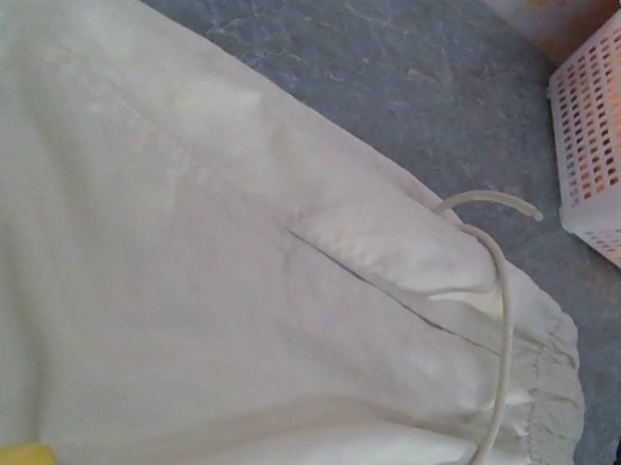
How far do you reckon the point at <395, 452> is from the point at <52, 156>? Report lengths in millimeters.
190
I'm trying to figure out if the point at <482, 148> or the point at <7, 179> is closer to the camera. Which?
point at <7, 179>
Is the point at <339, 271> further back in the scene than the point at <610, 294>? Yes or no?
no
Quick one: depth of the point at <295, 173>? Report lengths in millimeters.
270
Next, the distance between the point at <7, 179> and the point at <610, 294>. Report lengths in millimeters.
539
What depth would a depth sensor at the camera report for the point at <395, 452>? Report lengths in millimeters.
252
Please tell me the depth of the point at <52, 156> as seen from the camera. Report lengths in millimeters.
211
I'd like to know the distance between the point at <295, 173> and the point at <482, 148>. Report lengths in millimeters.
256
